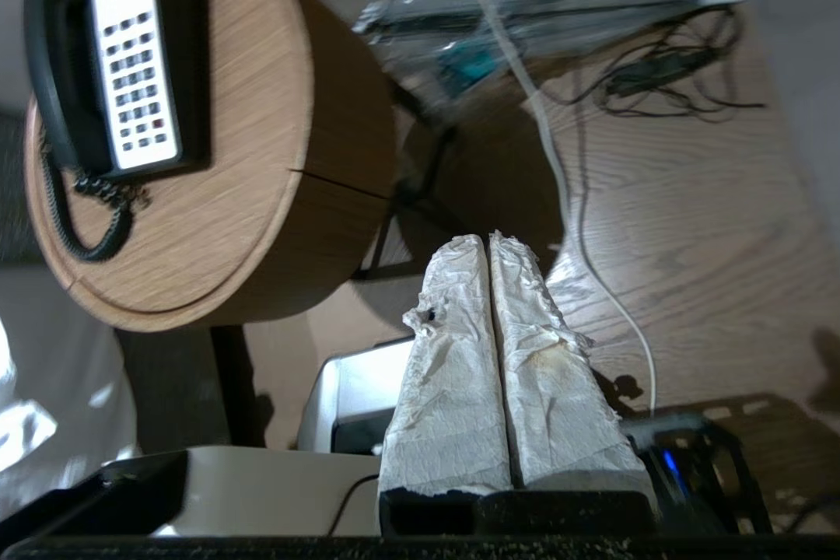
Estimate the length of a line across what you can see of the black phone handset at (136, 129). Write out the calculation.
True span: about 15.1 cm
Opposite edges: (43, 131), (208, 128)
Span in the image = sqrt((208 - 43)^2 + (131 - 128)^2) = 165 px
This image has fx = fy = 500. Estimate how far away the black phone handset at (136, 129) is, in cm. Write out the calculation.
Distance = focal length * true span / span in the image = 500 * 15.1 / 165 = 45.8 cm
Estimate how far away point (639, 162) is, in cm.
86.0
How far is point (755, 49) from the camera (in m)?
0.771
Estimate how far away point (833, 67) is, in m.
0.560
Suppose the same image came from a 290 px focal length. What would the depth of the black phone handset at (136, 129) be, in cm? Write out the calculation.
Distance = focal length * true span / span in the image = 290 * 15.1 / 165 = 26.5 cm
